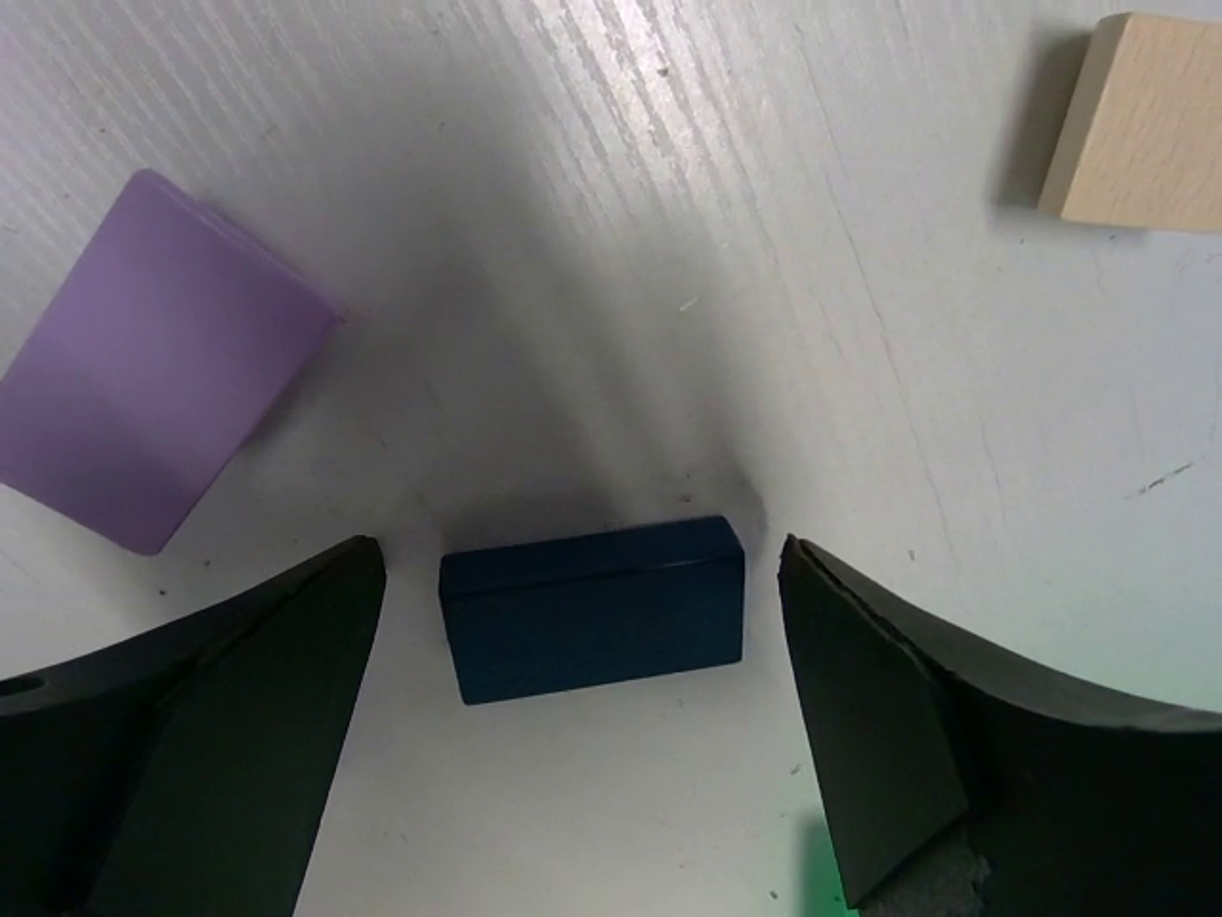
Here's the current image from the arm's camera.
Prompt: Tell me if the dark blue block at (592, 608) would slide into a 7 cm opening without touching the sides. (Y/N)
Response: Y.

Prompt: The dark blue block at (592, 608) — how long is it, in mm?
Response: Around 58 mm.

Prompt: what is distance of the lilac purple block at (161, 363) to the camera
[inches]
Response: Around 4.0 in.

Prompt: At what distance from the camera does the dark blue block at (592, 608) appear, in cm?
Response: Around 14.5 cm.

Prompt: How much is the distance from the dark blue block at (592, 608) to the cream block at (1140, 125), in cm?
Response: Around 12.1 cm.

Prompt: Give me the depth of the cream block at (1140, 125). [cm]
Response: Around 11.5 cm.

